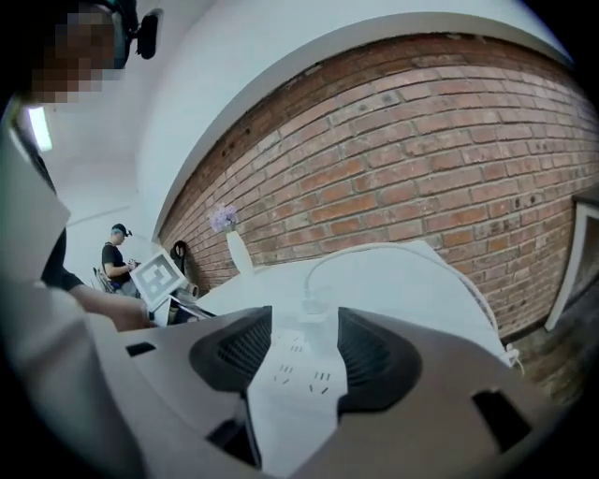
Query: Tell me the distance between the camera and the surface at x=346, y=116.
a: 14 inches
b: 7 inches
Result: a
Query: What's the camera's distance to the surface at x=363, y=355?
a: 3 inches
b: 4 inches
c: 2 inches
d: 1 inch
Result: a
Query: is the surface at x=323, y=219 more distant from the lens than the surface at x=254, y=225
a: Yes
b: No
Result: b
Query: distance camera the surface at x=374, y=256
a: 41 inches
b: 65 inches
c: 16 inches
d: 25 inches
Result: c
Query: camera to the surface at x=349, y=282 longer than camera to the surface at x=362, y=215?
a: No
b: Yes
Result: a
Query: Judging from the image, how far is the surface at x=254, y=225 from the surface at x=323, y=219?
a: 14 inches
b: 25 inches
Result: a
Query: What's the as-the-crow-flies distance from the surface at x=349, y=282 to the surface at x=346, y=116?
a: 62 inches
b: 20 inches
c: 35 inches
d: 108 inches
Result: b
